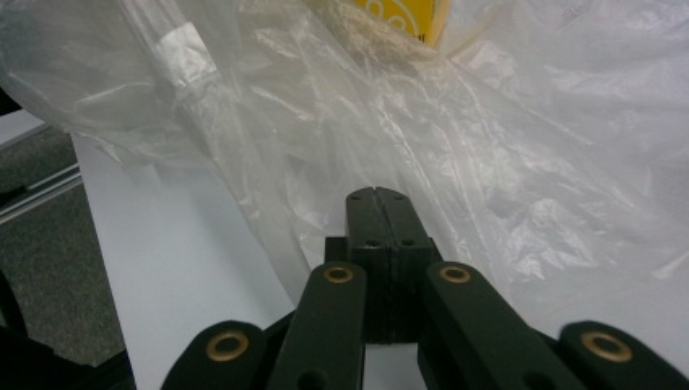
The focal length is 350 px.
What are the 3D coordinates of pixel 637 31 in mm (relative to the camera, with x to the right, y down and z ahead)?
(120, -67, 144)

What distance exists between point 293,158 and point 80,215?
3.474ft

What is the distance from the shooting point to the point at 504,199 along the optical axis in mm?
107

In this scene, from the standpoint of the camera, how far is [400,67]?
138 mm

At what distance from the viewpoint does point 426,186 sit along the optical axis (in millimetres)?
116

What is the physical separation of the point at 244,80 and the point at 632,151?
14.4cm

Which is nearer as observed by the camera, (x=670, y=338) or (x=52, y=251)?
(x=670, y=338)

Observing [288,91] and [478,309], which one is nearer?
[478,309]

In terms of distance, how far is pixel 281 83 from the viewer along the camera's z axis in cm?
14.1

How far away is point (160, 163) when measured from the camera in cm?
13.2

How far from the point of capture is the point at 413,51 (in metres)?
0.132

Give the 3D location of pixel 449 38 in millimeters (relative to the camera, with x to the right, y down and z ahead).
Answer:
(47, -70, 158)

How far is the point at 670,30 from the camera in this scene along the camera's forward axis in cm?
14.2

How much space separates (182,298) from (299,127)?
0.236 ft

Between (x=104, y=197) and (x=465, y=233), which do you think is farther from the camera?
(x=104, y=197)

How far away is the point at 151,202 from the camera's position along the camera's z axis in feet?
0.440

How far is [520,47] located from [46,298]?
1.071 m
